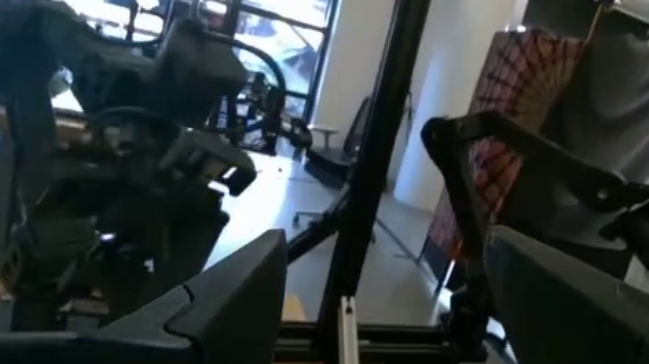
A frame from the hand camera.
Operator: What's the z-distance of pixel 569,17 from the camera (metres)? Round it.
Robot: 4.11m.
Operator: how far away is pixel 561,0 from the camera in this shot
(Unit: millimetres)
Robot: 4042mm.
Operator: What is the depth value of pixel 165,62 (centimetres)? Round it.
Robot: 35cm.
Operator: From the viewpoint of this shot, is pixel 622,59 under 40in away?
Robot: No.
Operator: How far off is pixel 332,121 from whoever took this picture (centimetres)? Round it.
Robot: 424cm.
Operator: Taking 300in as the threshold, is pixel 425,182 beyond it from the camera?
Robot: No.
